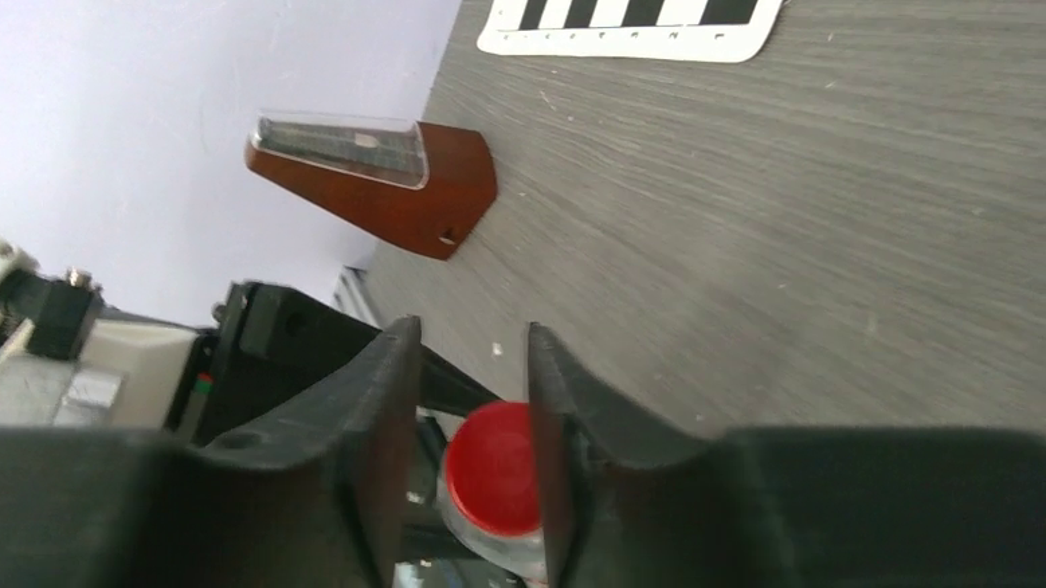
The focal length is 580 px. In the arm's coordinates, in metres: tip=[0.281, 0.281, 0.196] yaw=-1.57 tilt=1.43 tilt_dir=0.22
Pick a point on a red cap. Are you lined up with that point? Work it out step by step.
Red cap: pixel (489, 459)
Going straight down, the gripper lands at: (842, 406)
Gap right in the picture ~ -0.001 m
Gap up in the picture ~ -0.031 m
Picture right, in the arm's axes = (cos(yaw), sin(yaw)) = (cos(-1.57), sin(-1.57)) = (0.001, -1.000)
Picture up, in the arm's axes = (-sin(yaw), cos(yaw)) = (1.000, 0.001)
Move = gap right * picture right + gap up * picture up = -0.001 * (0.001, -1.000) + (-0.031) * (1.000, 0.001) = (-0.031, 0.001) m
Target = tip + move = (0.281, 0.281) + (-0.031, 0.001) = (0.250, 0.282) m
Length of the move = sqrt((-0.031)**2 + 0.001**2) = 0.031 m
Lined up (within 0.02 m)? 0.031 >= 0.02, so no
